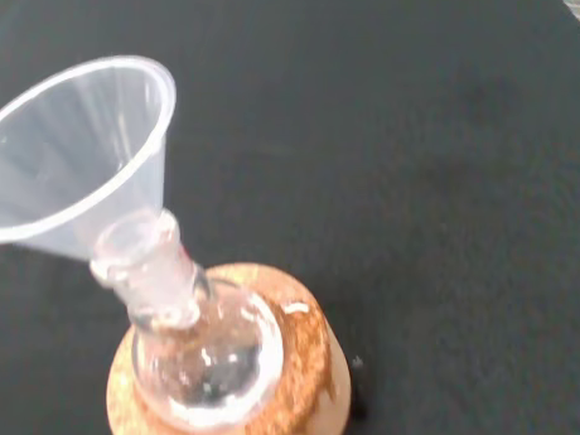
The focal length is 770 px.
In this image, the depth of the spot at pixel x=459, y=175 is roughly 32.2 cm.
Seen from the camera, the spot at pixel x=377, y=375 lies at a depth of 27.3 cm.
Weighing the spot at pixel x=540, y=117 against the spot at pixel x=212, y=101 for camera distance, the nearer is the spot at pixel x=540, y=117.
